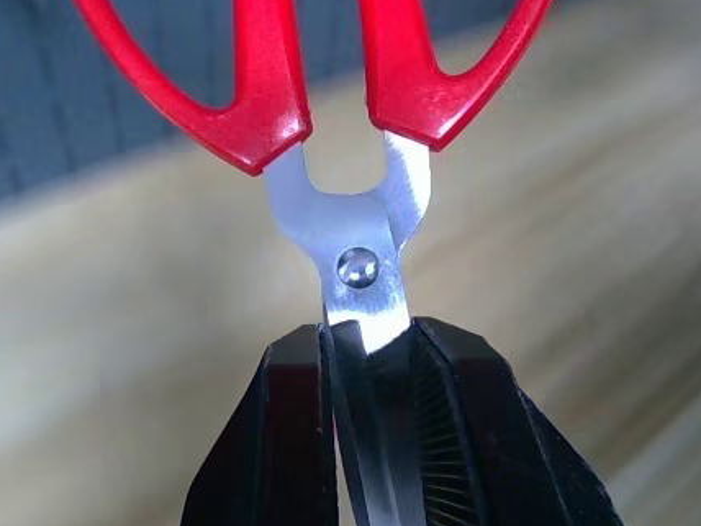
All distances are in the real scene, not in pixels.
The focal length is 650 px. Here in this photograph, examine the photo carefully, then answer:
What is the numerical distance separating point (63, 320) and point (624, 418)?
8.98 inches

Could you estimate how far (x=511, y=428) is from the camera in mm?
72

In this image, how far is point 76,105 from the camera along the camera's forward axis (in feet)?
0.881

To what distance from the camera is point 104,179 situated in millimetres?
295

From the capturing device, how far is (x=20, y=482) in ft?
0.688

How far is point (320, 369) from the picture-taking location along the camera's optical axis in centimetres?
8.0

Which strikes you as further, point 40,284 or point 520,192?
point 520,192

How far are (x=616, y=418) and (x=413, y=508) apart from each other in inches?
7.68

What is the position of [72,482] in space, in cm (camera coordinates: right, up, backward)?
(-9.5, -7.6, -21.2)

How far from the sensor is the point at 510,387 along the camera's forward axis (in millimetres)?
78

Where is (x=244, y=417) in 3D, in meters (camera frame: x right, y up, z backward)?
(-0.012, -0.018, -0.074)

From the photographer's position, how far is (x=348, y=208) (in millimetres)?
96

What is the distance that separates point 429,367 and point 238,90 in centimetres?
4.8

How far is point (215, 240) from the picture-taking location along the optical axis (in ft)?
0.937

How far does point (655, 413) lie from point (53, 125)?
277mm

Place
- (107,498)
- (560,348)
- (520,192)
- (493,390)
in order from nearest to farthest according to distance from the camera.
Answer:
(493,390), (107,498), (560,348), (520,192)

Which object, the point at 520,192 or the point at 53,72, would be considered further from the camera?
the point at 520,192

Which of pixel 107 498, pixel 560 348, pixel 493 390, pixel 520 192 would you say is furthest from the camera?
pixel 520 192

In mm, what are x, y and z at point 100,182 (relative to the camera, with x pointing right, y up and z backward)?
(-116, 37, -293)

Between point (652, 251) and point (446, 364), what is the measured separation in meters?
0.286

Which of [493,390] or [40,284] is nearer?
[493,390]

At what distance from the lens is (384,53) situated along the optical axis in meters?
0.095

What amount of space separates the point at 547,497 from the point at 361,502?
40mm
